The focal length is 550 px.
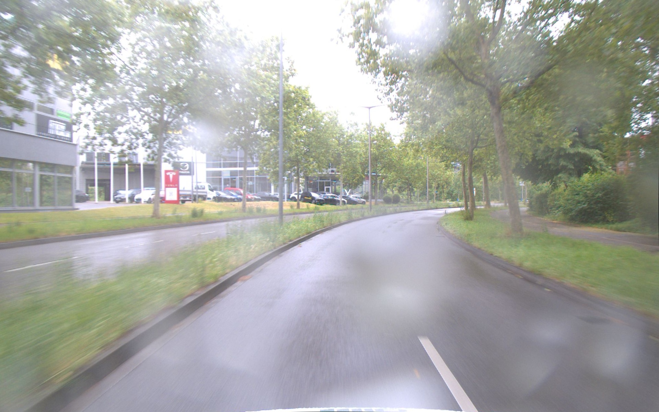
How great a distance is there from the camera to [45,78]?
17.0 metres

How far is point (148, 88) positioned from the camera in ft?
101

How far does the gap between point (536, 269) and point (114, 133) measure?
965 inches

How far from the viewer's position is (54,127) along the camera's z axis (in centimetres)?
3846

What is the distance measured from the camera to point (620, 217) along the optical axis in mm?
29542

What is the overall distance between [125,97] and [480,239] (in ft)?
61.8

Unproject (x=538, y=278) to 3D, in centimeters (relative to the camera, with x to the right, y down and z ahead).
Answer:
(425, 151, 1159)

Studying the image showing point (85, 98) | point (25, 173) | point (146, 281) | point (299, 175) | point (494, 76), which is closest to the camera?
point (146, 281)

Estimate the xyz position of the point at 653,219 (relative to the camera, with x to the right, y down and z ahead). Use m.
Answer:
(13.77, 0.68, 23.97)

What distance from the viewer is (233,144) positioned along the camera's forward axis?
44930 millimetres

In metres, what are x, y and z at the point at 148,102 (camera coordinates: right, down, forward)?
(-11.11, -5.68, 32.96)

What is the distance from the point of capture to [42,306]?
5.84 meters

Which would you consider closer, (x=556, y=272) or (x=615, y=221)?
(x=556, y=272)

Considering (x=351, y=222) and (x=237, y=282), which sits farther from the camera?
(x=351, y=222)

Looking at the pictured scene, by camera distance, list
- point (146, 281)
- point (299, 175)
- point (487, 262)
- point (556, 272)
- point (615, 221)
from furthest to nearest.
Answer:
point (299, 175), point (615, 221), point (487, 262), point (556, 272), point (146, 281)

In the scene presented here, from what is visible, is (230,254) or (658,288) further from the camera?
(230,254)

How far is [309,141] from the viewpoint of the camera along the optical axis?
58146 millimetres

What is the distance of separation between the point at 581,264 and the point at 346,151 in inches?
2466

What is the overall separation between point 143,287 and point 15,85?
49.2 feet

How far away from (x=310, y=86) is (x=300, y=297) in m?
39.4

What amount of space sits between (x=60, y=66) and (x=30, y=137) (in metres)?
18.8

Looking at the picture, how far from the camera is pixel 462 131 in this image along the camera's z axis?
40620 millimetres

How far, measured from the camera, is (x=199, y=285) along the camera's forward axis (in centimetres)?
870
